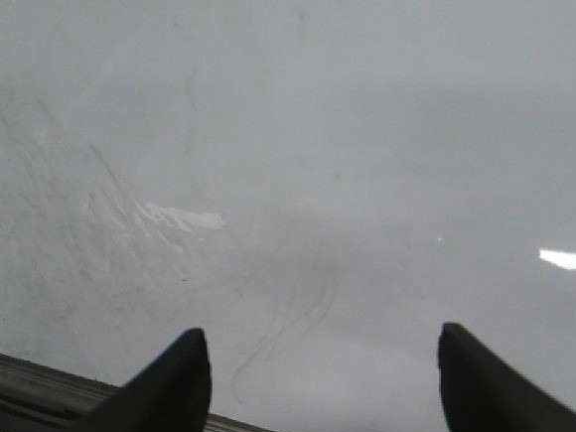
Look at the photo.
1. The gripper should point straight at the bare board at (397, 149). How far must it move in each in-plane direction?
3.6 cm to the right and 2.7 cm up
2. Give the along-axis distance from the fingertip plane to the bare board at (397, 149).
About 12.1 cm
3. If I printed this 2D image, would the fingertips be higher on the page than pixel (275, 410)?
Yes
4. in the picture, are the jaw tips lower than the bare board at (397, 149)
Yes
